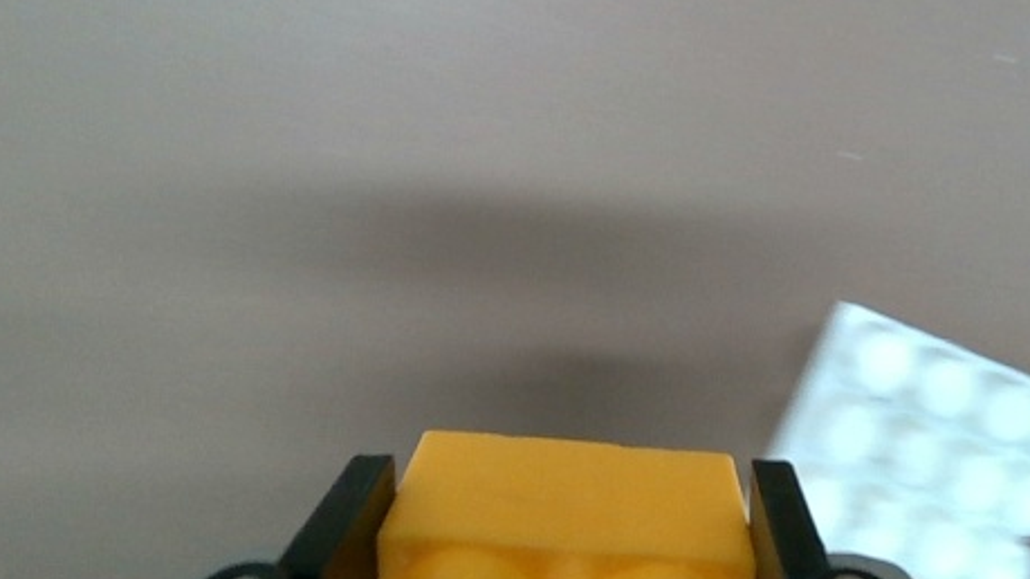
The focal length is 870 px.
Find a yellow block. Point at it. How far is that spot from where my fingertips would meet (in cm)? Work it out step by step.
Where the fingertips would meet: pixel (571, 497), depth: about 16.4 cm
Yellow block: pixel (557, 568), depth: about 13.7 cm
Ahead = object depth - fingertip depth = 13.7 - 16.4 = -2.7 cm
Right of the fingertips: about -0.1 cm
Down from the fingertips: about 0.1 cm
Total distance = sqrt(ahead^2 + right^2 + down^2) = sqrt((-2.7)^2 + (-0.1)^2 + 0.1^2) = 2.7 cm
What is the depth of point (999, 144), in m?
0.365
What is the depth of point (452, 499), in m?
0.149
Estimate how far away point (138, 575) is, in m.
0.315
